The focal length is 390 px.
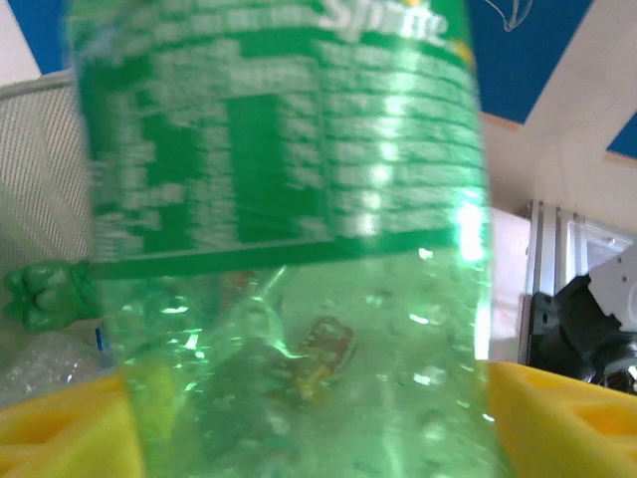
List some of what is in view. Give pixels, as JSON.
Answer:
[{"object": "green bottle", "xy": [290, 199]}]

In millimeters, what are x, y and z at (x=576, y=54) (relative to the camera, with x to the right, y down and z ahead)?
(347, -248, 521)

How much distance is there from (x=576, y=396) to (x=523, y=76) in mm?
615

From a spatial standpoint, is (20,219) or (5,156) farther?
(20,219)

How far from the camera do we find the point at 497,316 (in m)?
0.528

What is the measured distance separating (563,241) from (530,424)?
661 millimetres

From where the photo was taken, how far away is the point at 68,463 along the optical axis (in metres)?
0.061

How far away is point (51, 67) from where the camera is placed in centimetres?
56.5

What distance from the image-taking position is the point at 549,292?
56.3cm

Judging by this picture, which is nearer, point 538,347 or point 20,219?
point 20,219

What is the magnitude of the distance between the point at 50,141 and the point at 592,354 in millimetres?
531

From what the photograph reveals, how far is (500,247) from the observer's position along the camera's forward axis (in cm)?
61.1

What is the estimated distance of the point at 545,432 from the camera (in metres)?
0.070

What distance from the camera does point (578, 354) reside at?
0.404 metres

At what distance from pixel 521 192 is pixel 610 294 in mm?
370

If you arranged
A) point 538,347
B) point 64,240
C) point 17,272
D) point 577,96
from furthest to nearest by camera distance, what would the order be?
point 577,96 → point 538,347 → point 64,240 → point 17,272

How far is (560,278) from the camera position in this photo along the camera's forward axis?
581 millimetres

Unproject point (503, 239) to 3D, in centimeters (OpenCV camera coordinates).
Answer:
(29.4, 0.2, 62.2)
